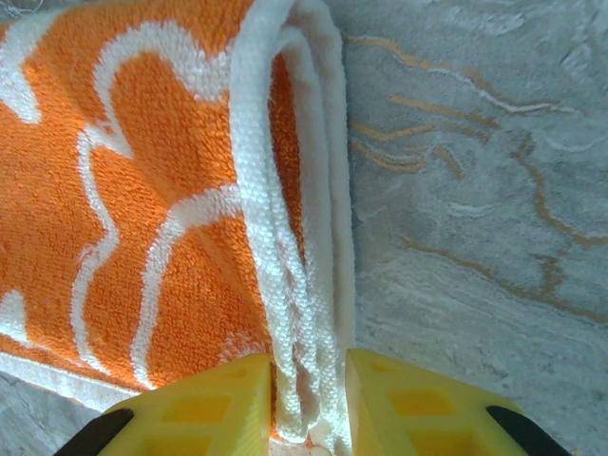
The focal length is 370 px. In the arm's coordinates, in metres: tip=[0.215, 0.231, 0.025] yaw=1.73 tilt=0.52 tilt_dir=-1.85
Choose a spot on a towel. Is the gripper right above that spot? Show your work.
Towel: at (176, 237)
Where the gripper would land: (309, 368)
Error right in the image: about -0.034 m
Error up in the image: about 0.032 m
Image right, in the arm's axes = (cos(yaw), sin(yaw)) = (cos(1.73), sin(1.73)) = (-0.159, 0.987)
Image up, in the arm's axes = (-sin(yaw), cos(yaw)) = (-0.987, -0.159)
Move = error right * image right + error up * image up = -0.034 * (-0.159, 0.987) + 0.032 * (-0.987, -0.159) = (-0.026, -0.039) m
New position = tip + move = (0.215, 0.231) + (-0.026, -0.039) = (0.189, 0.192) m
Length of the move = sqrt((-0.026)^2 + (-0.039)^2) = 0.047 m
Lined up (within 0.02 m)? 0.047 >= 0.02, so no
